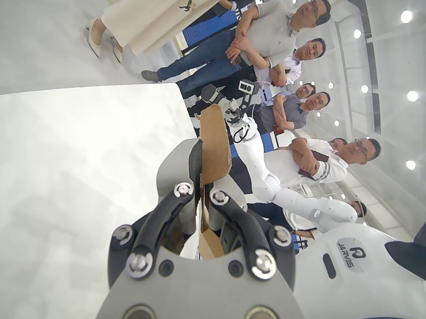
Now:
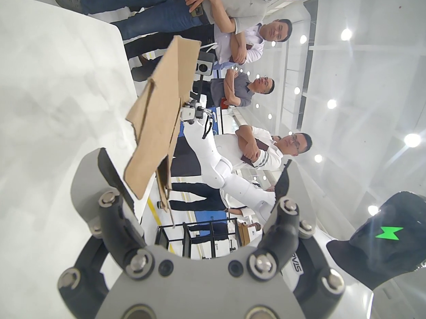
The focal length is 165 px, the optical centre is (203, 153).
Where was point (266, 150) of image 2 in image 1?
[326, 161]
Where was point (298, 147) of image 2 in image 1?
[366, 153]
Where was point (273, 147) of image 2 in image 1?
[334, 157]
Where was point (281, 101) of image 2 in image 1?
[348, 104]
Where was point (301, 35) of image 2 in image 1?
[353, 30]
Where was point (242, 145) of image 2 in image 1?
[298, 159]
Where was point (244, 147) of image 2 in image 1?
[300, 160]
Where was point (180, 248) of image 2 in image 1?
hidden
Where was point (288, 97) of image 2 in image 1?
[355, 98]
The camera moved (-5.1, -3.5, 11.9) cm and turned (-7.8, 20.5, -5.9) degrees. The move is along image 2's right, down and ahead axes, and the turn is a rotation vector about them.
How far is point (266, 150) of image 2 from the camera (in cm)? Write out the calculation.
In image 1: (326, 161)
Lens distortion: too large to triangulate
Estimated depth ≈ 122.3 cm
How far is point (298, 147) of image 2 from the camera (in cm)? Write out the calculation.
In image 1: (366, 153)
Lens distortion: too large to triangulate
Estimated depth ≈ 125.2 cm
